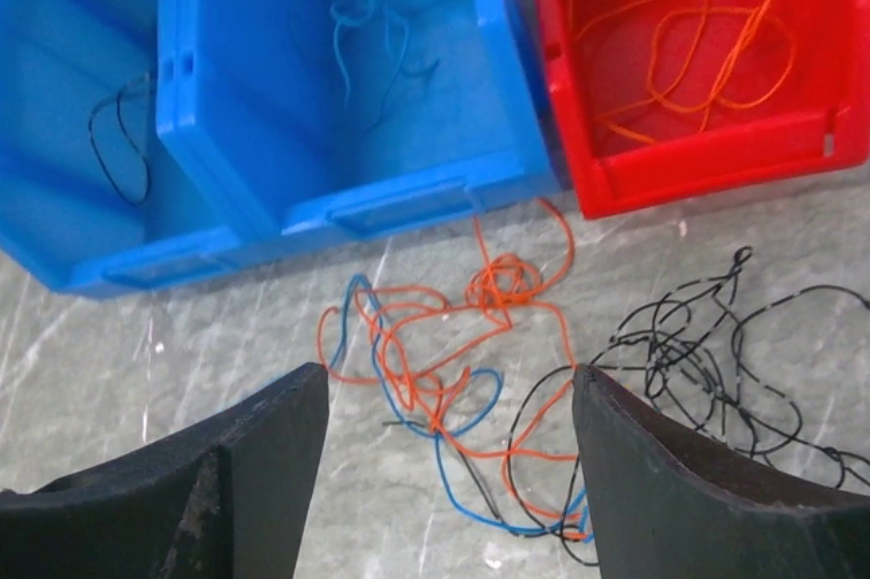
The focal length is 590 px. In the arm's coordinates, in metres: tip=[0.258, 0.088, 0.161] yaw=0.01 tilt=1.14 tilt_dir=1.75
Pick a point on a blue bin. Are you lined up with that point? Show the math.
Blue bin: pixel (350, 108)
Going straight down, the gripper lands at: (566, 409)
Error right in the picture ≈ -0.125 m
Error up in the picture ≈ 0.187 m
Picture right, in the arm's axes = (cos(yaw), sin(yaw)) = (cos(0.01), sin(0.01)) = (1.000, 0.010)
Picture up, in the arm's axes = (-sin(yaw), cos(yaw)) = (-0.010, 1.000)
Move = error right * picture right + error up * picture up = -0.125 * (1.000, 0.010) + 0.187 * (-0.010, 1.000) = (-0.127, 0.186) m
Target = tip + move = (0.258, 0.088) + (-0.127, 0.186) = (0.131, 0.274) m
Length of the move = sqrt((-0.127)^2 + 0.186^2) = 0.225 m
Lined up (within 0.02 m)? 0.225 >= 0.02, so no
